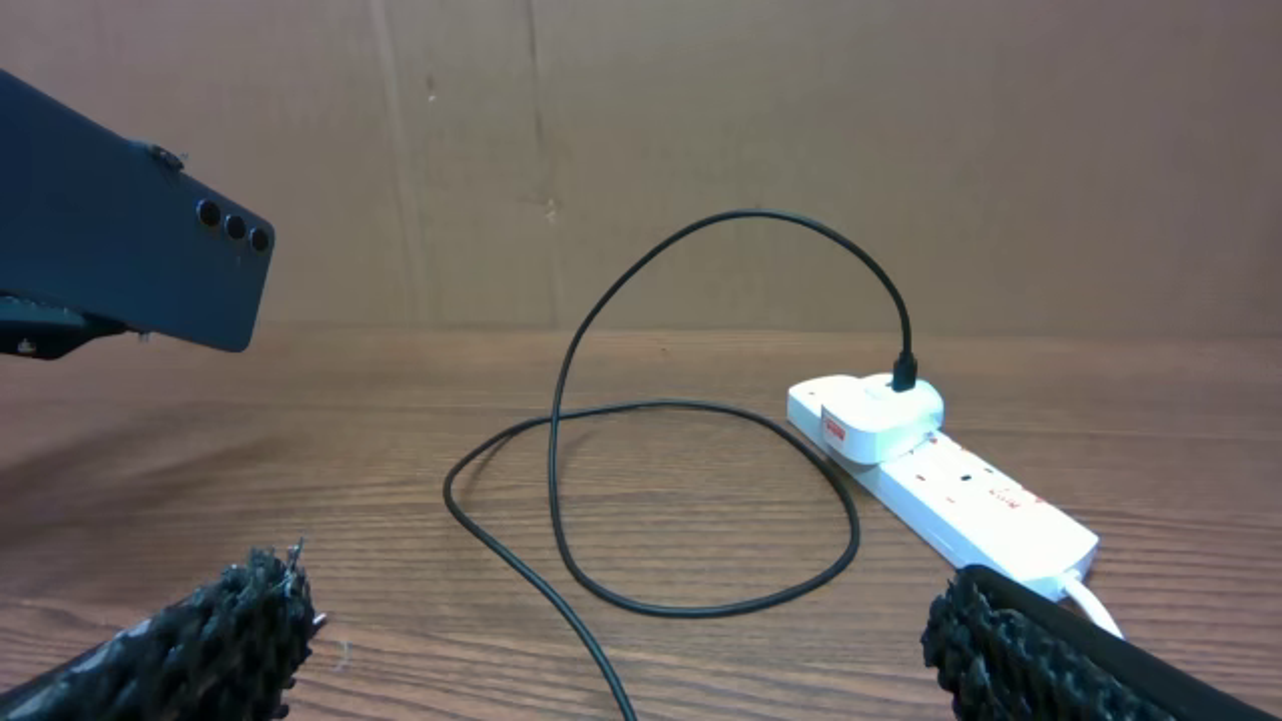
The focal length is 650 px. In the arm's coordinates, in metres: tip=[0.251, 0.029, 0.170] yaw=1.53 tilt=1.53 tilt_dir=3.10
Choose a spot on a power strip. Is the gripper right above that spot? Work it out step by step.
Power strip: pixel (986, 521)
Spot straight below the gripper: below the picture
Offset right in the picture ≈ 0.172 m
Offset up in the picture ≈ 0.190 m
Picture right, in the arm's axes = (cos(yaw), sin(yaw)) = (cos(1.53), sin(1.53)) = (0.041, 0.999)
Picture up, in the arm's axes = (-sin(yaw), cos(yaw)) = (-0.999, 0.041)
Move = offset right × picture right + offset up × picture up = 0.172 × (0.041, 0.999) + 0.190 × (-0.999, 0.041) = (-0.183, 0.180) m
Target = tip + move = (0.251, 0.029) + (-0.183, 0.180) = (0.068, 0.209) m
Length of the move = √((-0.183)² + 0.180²) = 0.257 m
Lined up (within 0.02 m)? 0.257 ≥ 0.02, so no
